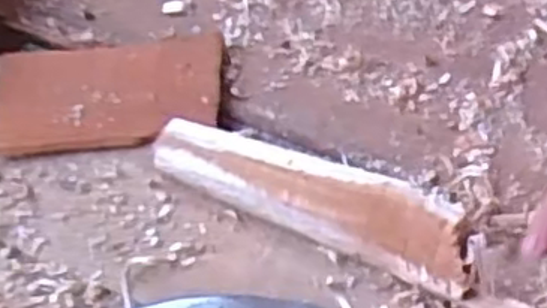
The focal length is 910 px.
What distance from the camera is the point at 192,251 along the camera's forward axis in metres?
0.39

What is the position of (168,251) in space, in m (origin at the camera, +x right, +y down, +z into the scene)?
(-0.043, 0.041, 0.388)

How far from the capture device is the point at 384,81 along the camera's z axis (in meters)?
0.42

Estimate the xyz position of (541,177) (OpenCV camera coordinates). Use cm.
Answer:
(11.6, 1.0, 38.3)

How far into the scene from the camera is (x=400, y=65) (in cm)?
42.5

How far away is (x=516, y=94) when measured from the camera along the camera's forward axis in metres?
0.41

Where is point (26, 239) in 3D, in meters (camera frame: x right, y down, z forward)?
(-0.105, 0.037, 0.401)

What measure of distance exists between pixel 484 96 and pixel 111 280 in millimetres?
183

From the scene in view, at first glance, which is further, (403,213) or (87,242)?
(87,242)

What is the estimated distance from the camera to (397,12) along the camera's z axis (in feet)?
1.46

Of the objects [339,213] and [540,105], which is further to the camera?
[540,105]

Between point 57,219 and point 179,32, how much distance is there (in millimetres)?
116

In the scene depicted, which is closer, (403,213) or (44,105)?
(403,213)

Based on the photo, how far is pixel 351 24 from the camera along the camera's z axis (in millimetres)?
445

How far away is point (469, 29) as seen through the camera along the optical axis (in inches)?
17.01

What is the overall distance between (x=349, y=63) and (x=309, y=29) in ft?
0.10

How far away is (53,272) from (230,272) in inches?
2.91

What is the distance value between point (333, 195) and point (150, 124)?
0.10 metres

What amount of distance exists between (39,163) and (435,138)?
0.18 meters

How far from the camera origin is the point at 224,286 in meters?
0.38

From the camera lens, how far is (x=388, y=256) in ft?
1.16
